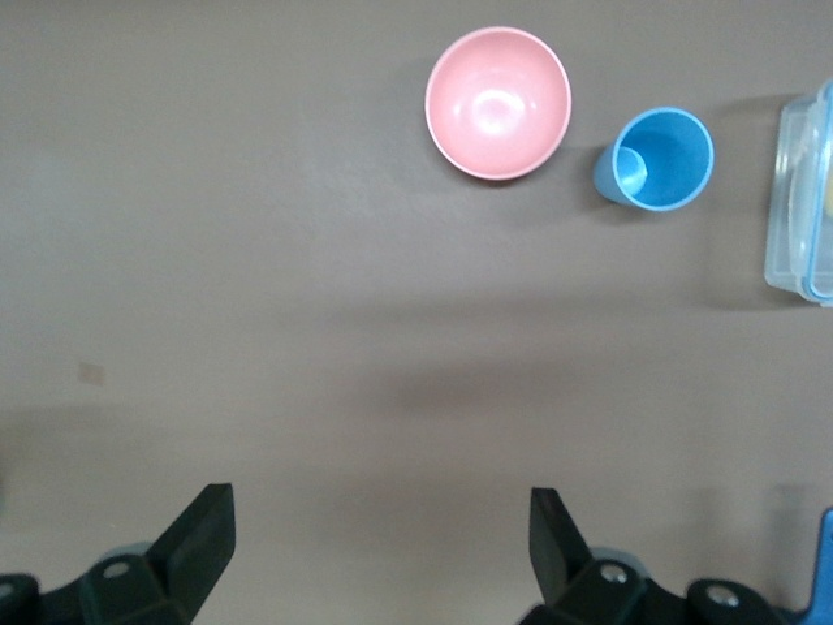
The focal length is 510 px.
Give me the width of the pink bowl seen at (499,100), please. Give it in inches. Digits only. 5.4
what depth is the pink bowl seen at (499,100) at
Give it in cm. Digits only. 50.6
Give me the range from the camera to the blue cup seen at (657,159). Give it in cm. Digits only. 49.2
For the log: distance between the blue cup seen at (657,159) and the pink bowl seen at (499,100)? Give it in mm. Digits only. 167
